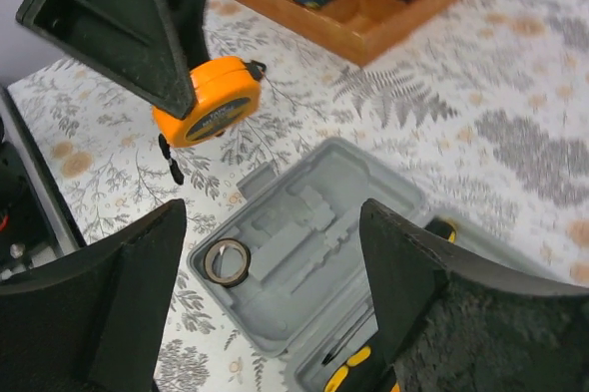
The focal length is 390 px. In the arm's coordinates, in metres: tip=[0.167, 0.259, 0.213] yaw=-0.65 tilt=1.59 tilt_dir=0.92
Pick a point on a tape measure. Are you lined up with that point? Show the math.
Tape measure: pixel (226, 83)
Going straight down, the gripper lands at: (309, 346)
Error right in the picture: about -0.021 m
Error up in the picture: about 0.066 m
Picture right, in the arm's axes = (cos(yaw), sin(yaw)) = (cos(-0.65), sin(-0.65)) = (0.796, -0.605)
Picture up, in the arm's axes = (-sin(yaw), cos(yaw)) = (0.605, 0.796)
Move = error right * picture right + error up * picture up = -0.021 * (0.796, -0.605) + 0.066 * (0.605, 0.796) = (0.023, 0.065) m
New position = tip + move = (0.167, 0.259) + (0.023, 0.065) = (0.190, 0.324) m
Length of the move = sqrt(0.023^2 + 0.065^2) = 0.069 m
Lined up (within 0.02 m)? 0.069 >= 0.02, so no
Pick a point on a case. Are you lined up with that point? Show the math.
Case: pixel (303, 294)
Going straight down, the gripper lands at: (309, 346)
Error right in the picture: about -0.004 m
Error up in the picture: about 0.046 m
Picture right, in the arm's axes = (cos(yaw), sin(yaw)) = (cos(-0.65), sin(-0.65)) = (0.796, -0.605)
Picture up, in the arm's axes = (-sin(yaw), cos(yaw)) = (0.605, 0.796)
Move = error right * picture right + error up * picture up = -0.004 * (0.796, -0.605) + 0.046 * (0.605, 0.796) = (0.025, 0.039) m
New position = tip + move = (0.167, 0.259) + (0.025, 0.039) = (0.192, 0.298) m
Length of the move = sqrt(0.025^2 + 0.039^2) = 0.046 m
Lined up (within 0.02 m)? 0.046 >= 0.02, so no
